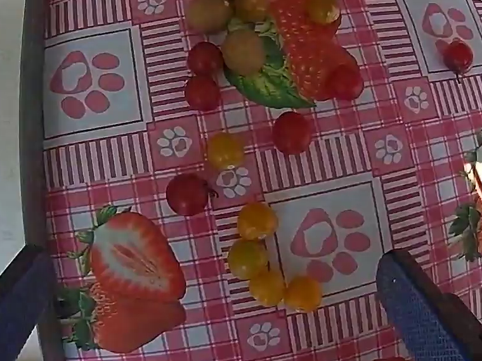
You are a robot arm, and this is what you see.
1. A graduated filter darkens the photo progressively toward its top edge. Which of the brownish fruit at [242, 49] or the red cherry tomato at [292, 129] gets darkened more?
the brownish fruit
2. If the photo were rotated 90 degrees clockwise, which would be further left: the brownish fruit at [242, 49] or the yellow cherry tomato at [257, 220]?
the yellow cherry tomato
